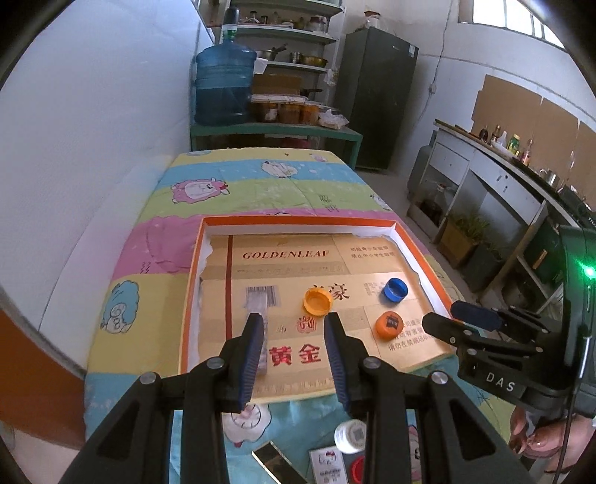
- depth from camera for the spot at pixel (x=149, y=319)
Report lengths in inches.
- 8 inches
- depth from camera for the spot at pixel (x=410, y=140)
Report lengths in inches.
- 74 inches
- depth from camera for the spot at pixel (x=285, y=242)
Report lengths in inches.
- 12 inches
- depth from camera for the spot at pixel (x=351, y=246)
Report lengths in inches.
- 13 inches
- depth from camera for the spot at pixel (x=108, y=309)
Report lengths in inches.
- 8 inches
- depth from camera for the spot at pixel (x=228, y=182)
Report lengths in inches.
- 17 inches
